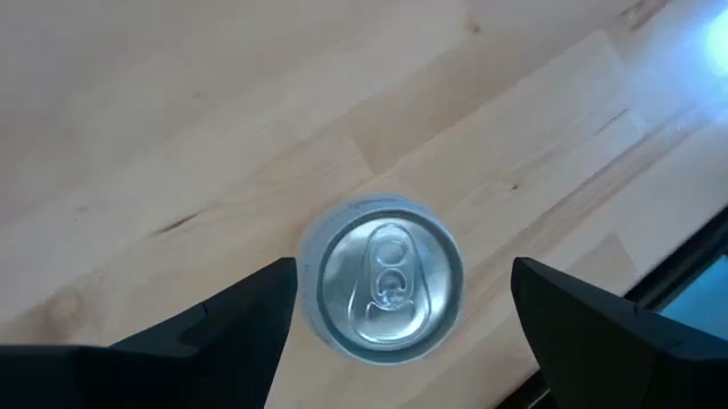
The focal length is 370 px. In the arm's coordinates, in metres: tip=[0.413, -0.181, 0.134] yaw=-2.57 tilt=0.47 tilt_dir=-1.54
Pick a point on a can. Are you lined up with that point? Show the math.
Can: pixel (389, 276)
Where the gripper would land: (383, 266)
Gap right in the image ~ 0.002 m
Gap up in the image ~ -0.004 m
Image right, in the arm's axes = (cos(yaw), sin(yaw)) = (cos(-2.57), sin(-2.57)) = (-0.841, -0.541)
Image up, in the arm's axes = (-sin(yaw), cos(yaw)) = (0.541, -0.841)
Move = gap right * image right + gap up * image up = 0.002 * (-0.841, -0.541) + (-0.004) * (0.541, -0.841) = (-0.004, 0.002) m
New position = tip + move = (0.413, -0.181) + (-0.004, 0.002) = (0.409, -0.179) m
Distance to move = sqrt((-0.004)**2 + 0.002**2) = 0.004 m
Lined up (within 0.02 m)? 0.004 < 0.02, so yes
